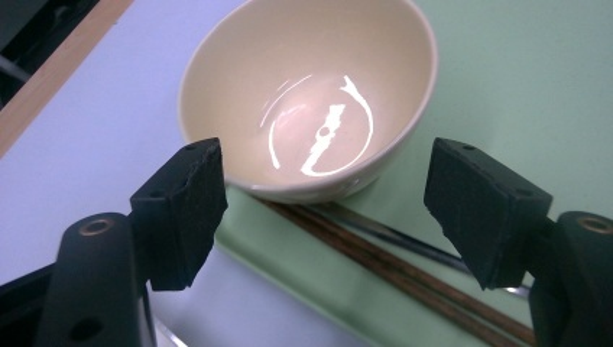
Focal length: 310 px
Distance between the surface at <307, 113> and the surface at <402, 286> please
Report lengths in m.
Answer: ~0.111 meters
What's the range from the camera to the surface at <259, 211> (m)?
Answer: ~0.192 meters
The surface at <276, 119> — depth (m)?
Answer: ~0.194 meters
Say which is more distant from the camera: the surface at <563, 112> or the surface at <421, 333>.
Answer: the surface at <563, 112>
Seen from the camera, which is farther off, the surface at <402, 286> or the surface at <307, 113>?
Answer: the surface at <307, 113>
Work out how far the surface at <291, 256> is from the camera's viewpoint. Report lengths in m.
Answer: ~0.176 meters
